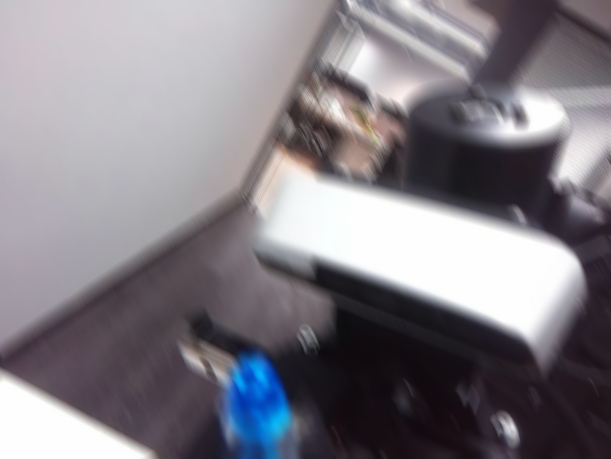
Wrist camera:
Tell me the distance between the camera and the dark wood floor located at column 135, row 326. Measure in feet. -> 6.1
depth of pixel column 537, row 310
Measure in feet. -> 0.3
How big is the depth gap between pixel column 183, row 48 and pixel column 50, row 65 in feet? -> 1.5
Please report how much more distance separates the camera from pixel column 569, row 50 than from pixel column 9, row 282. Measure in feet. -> 4.2
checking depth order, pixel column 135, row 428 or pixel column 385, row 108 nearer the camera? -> pixel column 135, row 428
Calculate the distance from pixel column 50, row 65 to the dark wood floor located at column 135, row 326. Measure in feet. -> 4.0
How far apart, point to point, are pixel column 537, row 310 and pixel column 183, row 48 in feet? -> 4.8
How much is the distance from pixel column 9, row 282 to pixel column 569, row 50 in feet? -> 9.3
